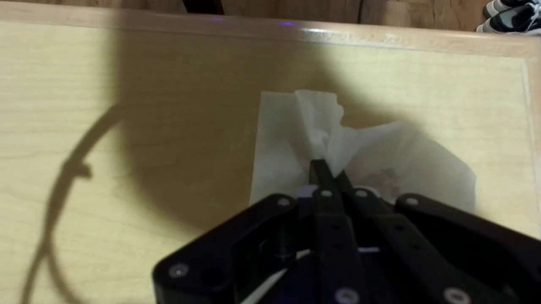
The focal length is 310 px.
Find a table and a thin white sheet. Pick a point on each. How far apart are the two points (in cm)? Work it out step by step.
Table: pixel (63, 190), depth ≈ 18.4 cm
Thin white sheet: pixel (406, 160), depth ≈ 16.5 cm
Difference across the image ≈ 19.6 cm
Depth difference = 18.4 - 16.5 = 1.9 cm
Distance = √(difference across the image² + depth difference²) = √(19.6² + 1.9²) = 19.7 cm
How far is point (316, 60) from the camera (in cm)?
20.1
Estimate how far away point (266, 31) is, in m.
0.209
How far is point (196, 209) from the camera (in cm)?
17.8
